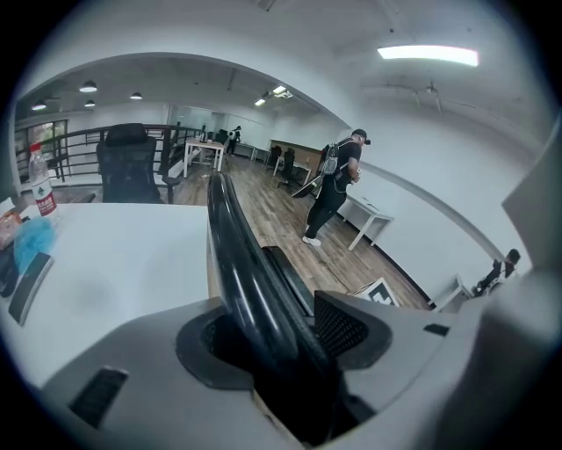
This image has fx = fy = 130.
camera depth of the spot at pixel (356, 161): 4.2 ft
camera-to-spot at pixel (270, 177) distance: 15.0 ft
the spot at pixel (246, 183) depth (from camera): 10.7 ft
